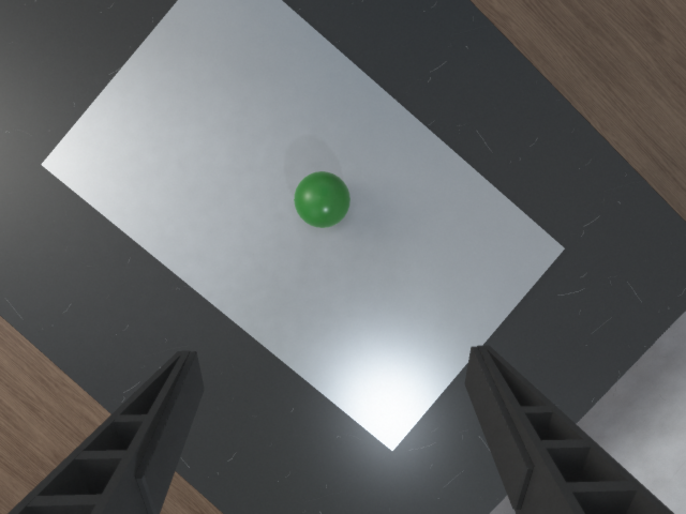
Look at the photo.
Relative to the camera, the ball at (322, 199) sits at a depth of 0.401 m.
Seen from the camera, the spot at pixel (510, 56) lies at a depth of 0.461 m.
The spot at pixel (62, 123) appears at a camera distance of 0.447 m.
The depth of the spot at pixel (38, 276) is 0.453 m.
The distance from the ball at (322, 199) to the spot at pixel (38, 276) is 0.318 m.
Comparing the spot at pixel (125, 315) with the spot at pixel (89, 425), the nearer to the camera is the spot at pixel (125, 315).
